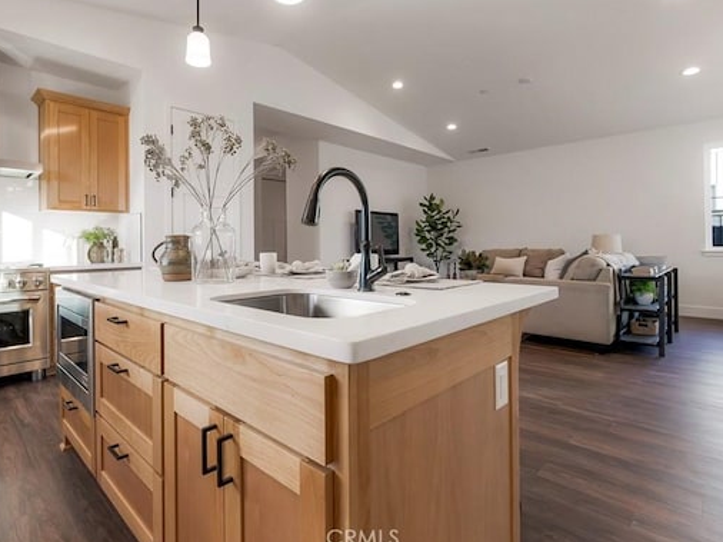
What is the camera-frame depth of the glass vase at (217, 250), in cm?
157.4
